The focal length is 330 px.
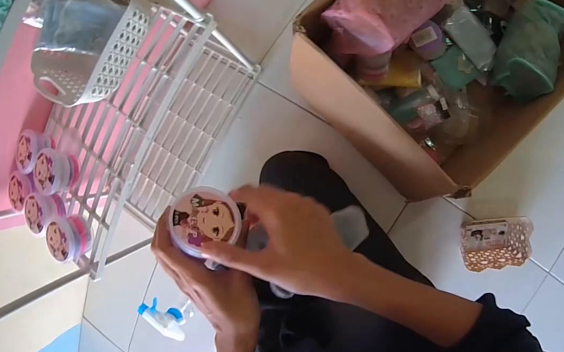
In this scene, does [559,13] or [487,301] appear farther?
[559,13]

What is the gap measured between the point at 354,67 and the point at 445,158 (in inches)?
9.52

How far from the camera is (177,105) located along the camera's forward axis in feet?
2.172

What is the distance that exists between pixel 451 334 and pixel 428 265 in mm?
374

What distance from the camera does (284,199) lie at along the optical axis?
10.61 inches

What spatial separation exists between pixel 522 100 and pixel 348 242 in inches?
17.00

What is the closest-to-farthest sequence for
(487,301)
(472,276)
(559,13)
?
1. (487,301)
2. (559,13)
3. (472,276)

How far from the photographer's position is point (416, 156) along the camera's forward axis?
0.420 meters

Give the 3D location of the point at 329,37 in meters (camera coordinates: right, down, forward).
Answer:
(0.069, -0.227, 0.498)

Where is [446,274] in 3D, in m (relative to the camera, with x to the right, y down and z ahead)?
(0.331, 0.202, 0.584)

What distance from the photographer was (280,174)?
55.1cm

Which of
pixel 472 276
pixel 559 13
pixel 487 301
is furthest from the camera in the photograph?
pixel 472 276

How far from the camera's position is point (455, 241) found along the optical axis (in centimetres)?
57.9

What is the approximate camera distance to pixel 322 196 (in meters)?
0.506

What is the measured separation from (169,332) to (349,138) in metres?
0.461

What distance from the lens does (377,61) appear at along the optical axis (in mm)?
500

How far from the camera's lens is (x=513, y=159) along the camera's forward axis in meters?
0.561

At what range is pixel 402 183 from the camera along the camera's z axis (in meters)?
0.491

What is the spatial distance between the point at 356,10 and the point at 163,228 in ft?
1.121

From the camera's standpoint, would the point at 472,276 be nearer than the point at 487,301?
No

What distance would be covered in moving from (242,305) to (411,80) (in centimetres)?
45.8

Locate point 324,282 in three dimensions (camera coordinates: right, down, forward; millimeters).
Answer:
(32, 84, 248)
